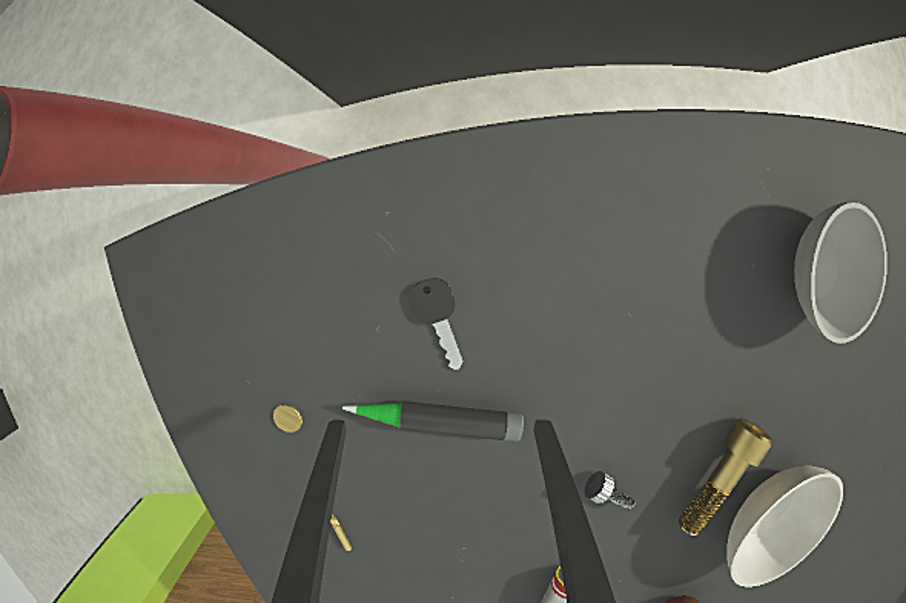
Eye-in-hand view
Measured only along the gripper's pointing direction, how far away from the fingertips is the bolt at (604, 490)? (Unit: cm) 4.1
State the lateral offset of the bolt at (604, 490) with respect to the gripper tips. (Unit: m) right 0.100
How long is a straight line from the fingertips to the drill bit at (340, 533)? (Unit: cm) 18.2
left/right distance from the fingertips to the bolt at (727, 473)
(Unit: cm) right 18.8
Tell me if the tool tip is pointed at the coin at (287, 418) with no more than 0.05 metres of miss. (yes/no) No.
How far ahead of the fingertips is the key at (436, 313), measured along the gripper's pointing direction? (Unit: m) 0.091
